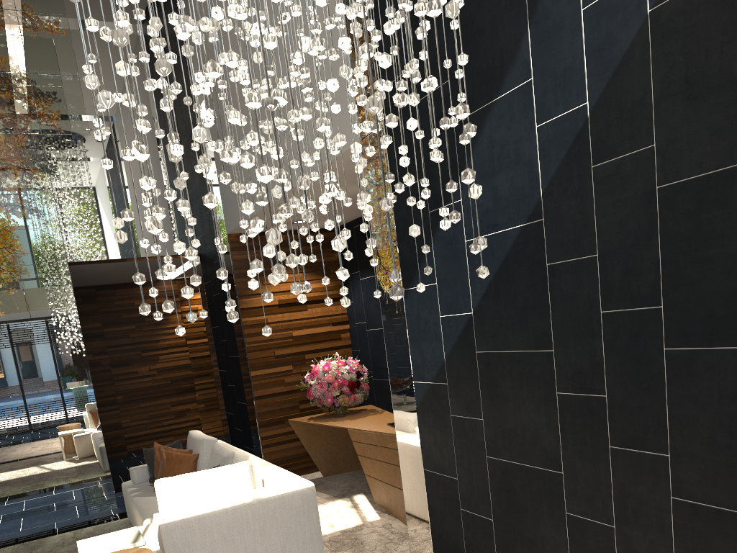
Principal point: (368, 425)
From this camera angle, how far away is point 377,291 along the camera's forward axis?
2.77m

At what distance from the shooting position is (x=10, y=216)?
20.1 feet

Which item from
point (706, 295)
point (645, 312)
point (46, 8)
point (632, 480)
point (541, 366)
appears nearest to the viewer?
point (706, 295)

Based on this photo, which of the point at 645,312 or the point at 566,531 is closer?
the point at 645,312

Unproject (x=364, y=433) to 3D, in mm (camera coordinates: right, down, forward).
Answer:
(-36, 67, 5601)

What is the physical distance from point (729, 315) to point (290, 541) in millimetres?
2949

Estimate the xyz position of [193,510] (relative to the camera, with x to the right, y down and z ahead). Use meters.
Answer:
(-1.09, 0.53, 3.87)

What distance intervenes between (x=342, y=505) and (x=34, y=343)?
416cm

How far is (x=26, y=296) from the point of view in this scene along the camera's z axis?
6.25 m

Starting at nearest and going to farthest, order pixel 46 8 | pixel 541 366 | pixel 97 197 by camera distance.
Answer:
pixel 541 366 → pixel 46 8 → pixel 97 197

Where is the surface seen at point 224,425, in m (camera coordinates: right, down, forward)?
(-1.97, 0.00, 8.45)

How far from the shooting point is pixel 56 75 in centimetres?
619

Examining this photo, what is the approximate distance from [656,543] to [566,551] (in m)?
0.52

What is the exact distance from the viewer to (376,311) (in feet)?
22.1

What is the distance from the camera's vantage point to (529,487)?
120 inches

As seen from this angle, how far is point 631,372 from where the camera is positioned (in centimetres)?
238

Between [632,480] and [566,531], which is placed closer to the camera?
[632,480]

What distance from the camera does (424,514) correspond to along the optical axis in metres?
4.02

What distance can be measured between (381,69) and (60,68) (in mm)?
4452

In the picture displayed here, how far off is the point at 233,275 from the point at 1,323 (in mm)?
2708

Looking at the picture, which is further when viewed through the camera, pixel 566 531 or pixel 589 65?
pixel 566 531

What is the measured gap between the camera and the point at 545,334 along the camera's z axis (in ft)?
9.01

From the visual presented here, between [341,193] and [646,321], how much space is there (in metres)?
1.32
